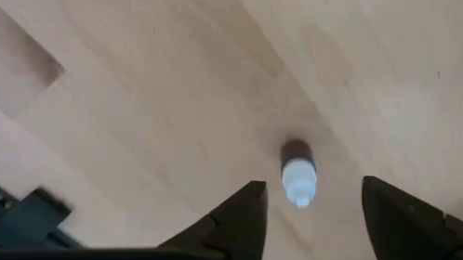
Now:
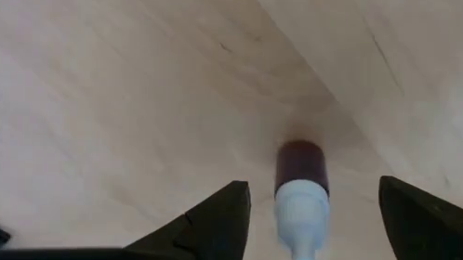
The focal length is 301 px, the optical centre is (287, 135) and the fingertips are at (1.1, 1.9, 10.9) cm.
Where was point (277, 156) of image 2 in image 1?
[281, 151]
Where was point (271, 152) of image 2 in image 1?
[276, 148]
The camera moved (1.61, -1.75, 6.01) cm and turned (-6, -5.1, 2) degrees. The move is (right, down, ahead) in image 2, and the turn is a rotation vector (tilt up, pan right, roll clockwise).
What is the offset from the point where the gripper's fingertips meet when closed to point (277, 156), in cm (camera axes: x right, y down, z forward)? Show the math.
In image 1: (281, 151)
Lens distortion: small
With the camera's turn undone = (281, 151) rotated by (6, 5.1, -2) degrees = (308, 119)
Parallax in y = 119 − 156 = -37 px
Pixels from centre = 119 − 135 = -16 px
Depth = (focal length × move down − pixels from centre × move ahead) / parallax = (301 × (-1.75) − (-16) × 6.01) / (-37) = (-526.75 − (-96.16)) / (-37) = -430.59 / (-37) = 11.6 cm
Right of the camera = (x − centre x) × depth / focal length = (277 − 287) × 11.6 / 301 = -0.4 cm
Down from the camera = (y − centre y) × depth / focal length = (156 − 135) × 11.6 / 301 = 0.8 cm
Offset = (right, down, depth) − fingertips = (-0.4, 0.8, 11.6) − (1.1, 1.9, 10.9) = (-1.5, -1.1, 0.7) cm
Is that point where the fingertips would close? maybe
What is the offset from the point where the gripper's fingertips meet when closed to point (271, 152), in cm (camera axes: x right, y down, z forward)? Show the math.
In image 1: (276, 148)
Lens distortion: small
With the camera's turn undone = (276, 148) rotated by (6, 5.1, -2) degrees = (303, 116)
Parallax in y = 116 − 152 = -36 px
Pixels from centre = 116 − 135 = -19 px
Depth = (focal length × move down − pixels from centre × move ahead) / parallax = (301 × (-1.75) − (-19) × 6.01) / (-36) = (-526.75 − (-114.19)) / (-36) = -412.56 / (-36) = 11.5 cm
Right of the camera = (x − centre x) × depth / focal length = (271 − 287) × 11.5 / 301 = -0.6 cm
Down from the camera = (y − centre y) × depth / focal length = (152 − 135) × 11.5 / 301 = 0.6 cm
Offset = (right, down, depth) − fingertips = (-0.6, 0.6, 11.5) − (1.1, 1.9, 10.9) = (-1.7, -1.3, 0.6) cm
Is that point where the fingertips would close? maybe
